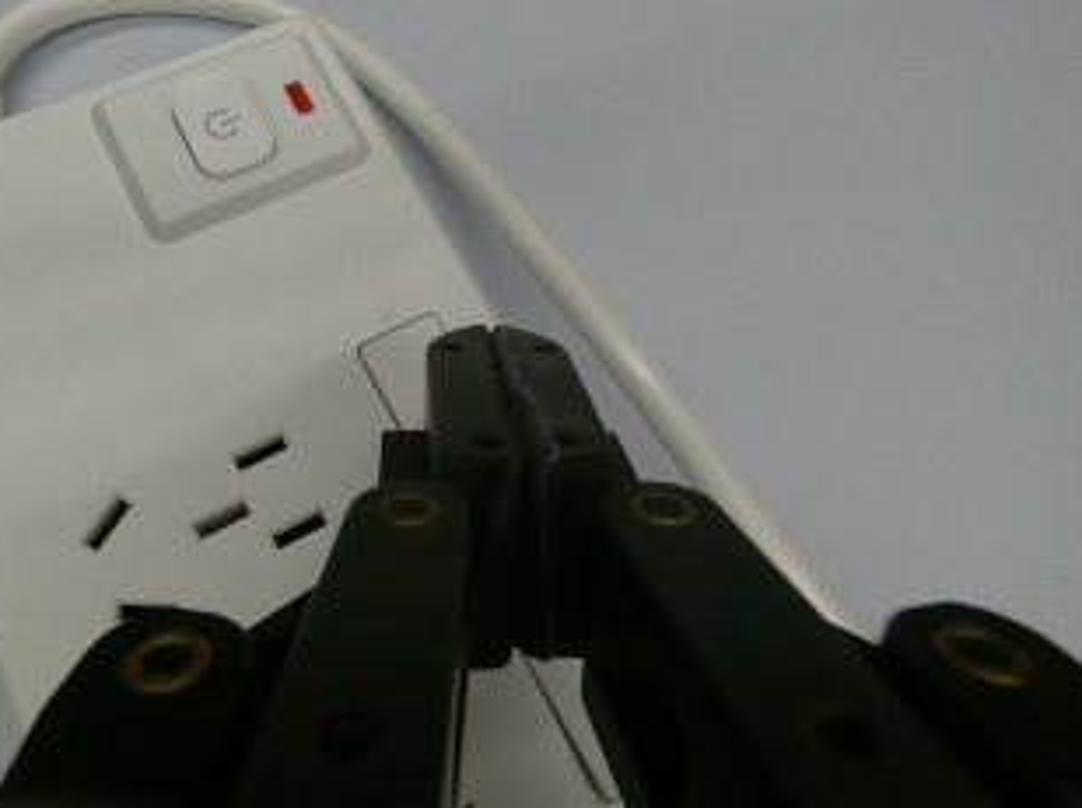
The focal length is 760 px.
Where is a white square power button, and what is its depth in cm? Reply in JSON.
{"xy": [218, 117], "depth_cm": 12.5}
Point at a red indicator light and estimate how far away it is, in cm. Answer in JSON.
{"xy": [295, 92], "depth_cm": 12.8}
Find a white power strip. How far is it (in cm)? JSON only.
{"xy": [162, 274], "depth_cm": 11.8}
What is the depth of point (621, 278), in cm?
15.4
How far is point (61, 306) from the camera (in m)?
0.12
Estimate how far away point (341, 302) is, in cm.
12.0
